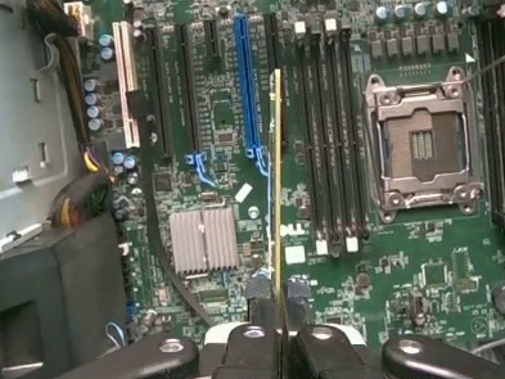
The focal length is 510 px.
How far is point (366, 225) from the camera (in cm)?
35.4
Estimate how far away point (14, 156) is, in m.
0.27
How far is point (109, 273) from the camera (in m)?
0.31
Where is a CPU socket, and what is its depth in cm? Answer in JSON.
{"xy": [422, 125], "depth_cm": 34.6}
